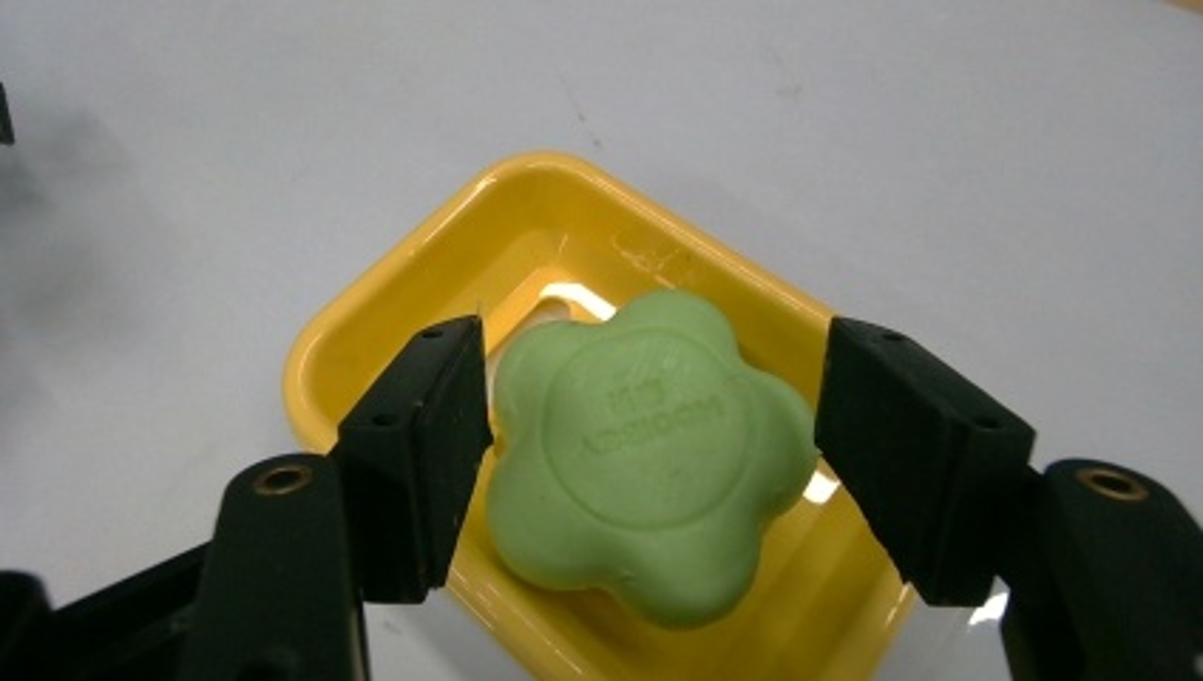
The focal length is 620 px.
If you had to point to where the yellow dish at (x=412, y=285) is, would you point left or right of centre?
left
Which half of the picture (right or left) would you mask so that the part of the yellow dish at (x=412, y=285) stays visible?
right
